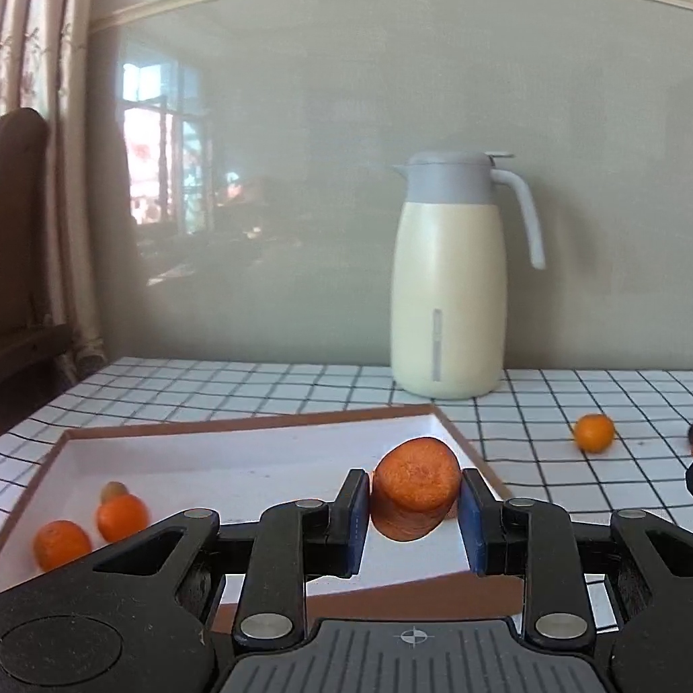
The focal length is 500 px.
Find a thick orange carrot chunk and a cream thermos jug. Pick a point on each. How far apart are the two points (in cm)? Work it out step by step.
Thick orange carrot chunk: at (416, 474), depth ~ 13.9 cm
Cream thermos jug: at (447, 300), depth ~ 53.1 cm
Offset in the image plane ~ 10.3 cm
Depth offset = 53.1 - 13.9 = 39.2 cm
Straight-line distance = sqrt(offset in the image plane**2 + depth offset**2) = sqrt(10.3**2 + 39.2**2) = 40.5 cm
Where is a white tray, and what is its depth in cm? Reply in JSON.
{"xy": [253, 423], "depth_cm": 40.3}
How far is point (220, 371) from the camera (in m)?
0.641
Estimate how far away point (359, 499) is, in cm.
12.2
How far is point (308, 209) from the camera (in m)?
0.651
